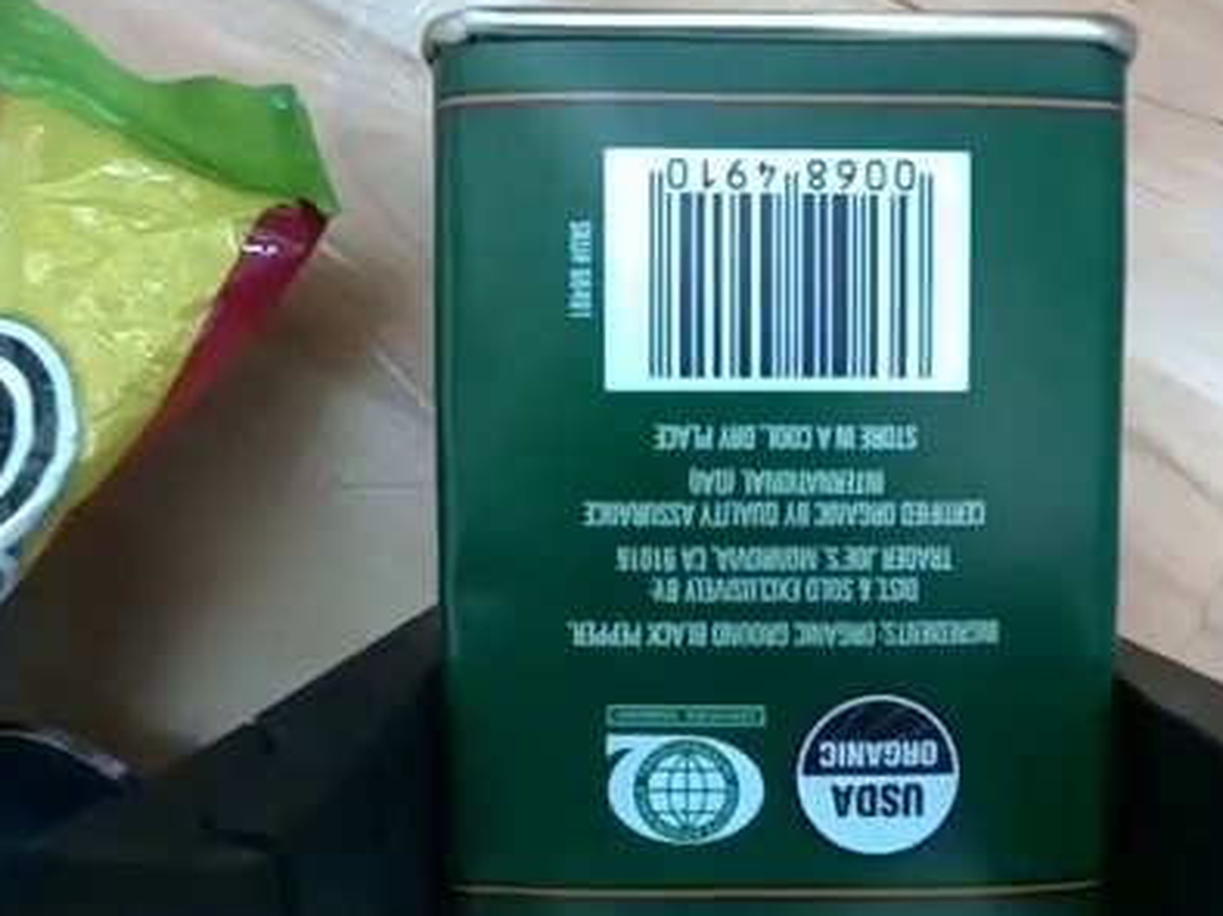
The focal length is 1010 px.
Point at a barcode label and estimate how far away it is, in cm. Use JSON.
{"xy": [783, 253], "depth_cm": 7.8}
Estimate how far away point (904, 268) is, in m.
0.079
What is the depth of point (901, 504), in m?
0.080
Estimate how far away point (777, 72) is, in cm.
7.8
